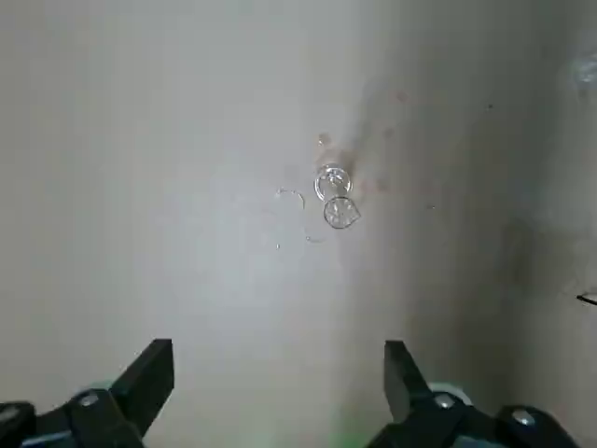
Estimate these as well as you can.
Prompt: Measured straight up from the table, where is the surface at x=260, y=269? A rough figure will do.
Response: 0 cm

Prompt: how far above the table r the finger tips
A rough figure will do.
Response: 43 cm

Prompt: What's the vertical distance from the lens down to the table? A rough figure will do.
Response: 57 cm

